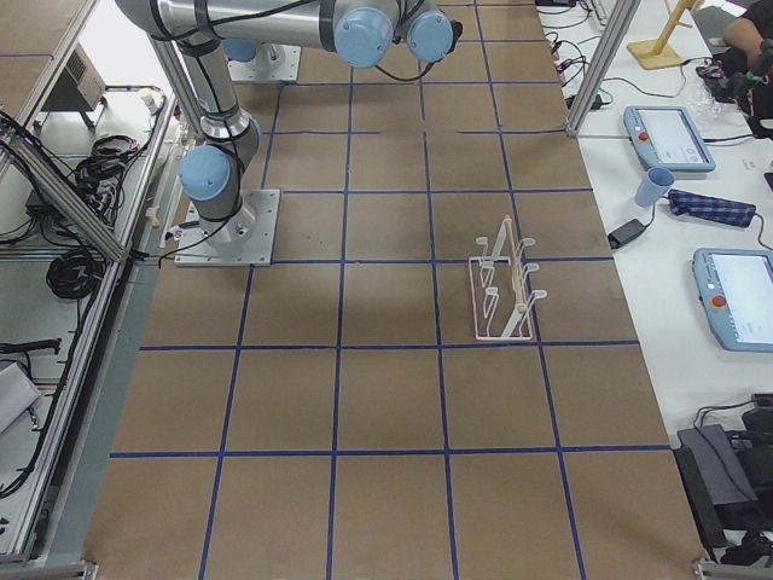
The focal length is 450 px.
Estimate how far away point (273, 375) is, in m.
1.033
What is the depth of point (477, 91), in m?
1.520
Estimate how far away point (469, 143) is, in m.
1.397
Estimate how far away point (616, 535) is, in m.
0.868
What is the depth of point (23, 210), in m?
2.079
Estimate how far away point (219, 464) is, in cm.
93.6
